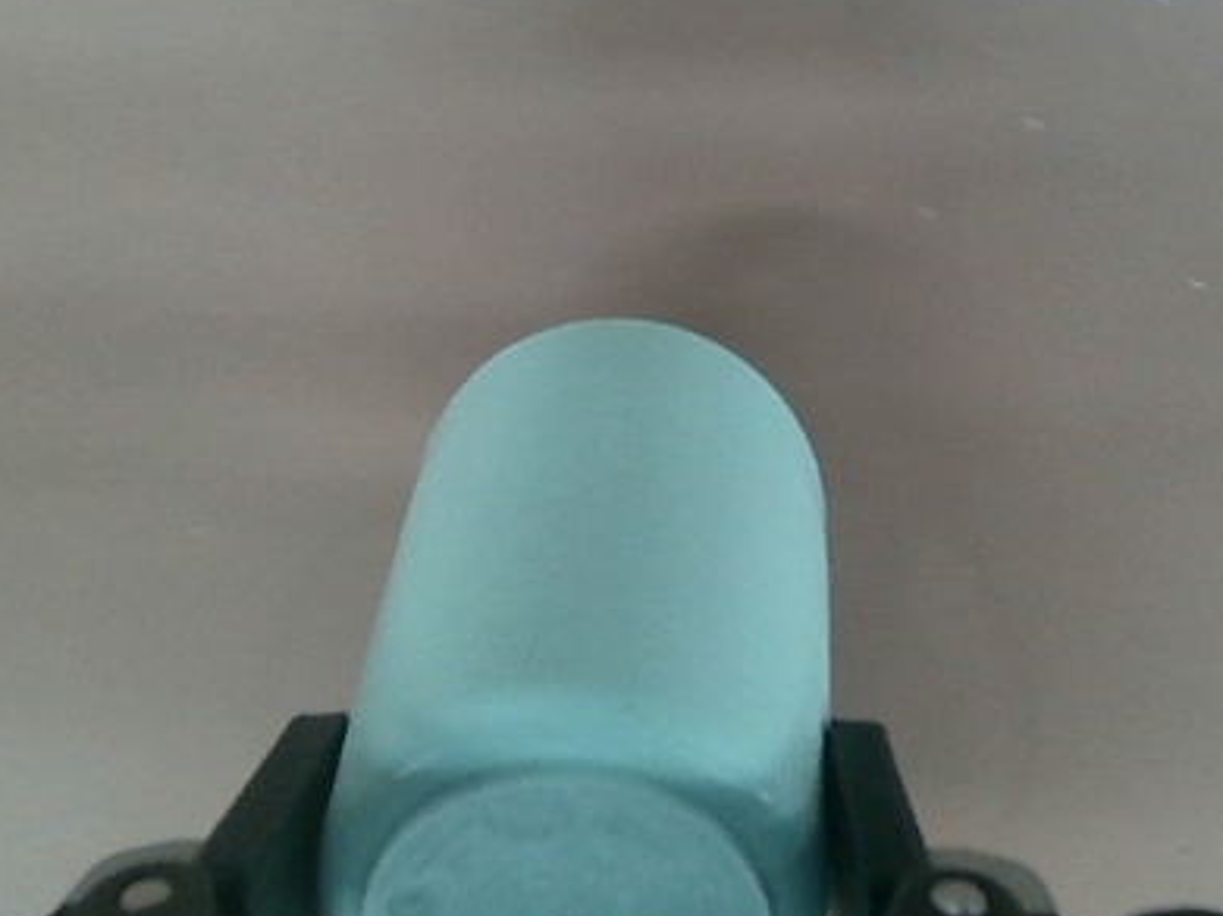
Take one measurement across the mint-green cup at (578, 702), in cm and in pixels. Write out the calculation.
True size ~ 5.5 cm
Edges: (358, 699), (825, 706)
Apparent size = sqrt((825 - 358)**2 + (706 - 699)**2) = 467 px
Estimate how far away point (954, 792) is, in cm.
40.0
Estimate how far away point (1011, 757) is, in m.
0.393
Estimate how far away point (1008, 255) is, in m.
0.324
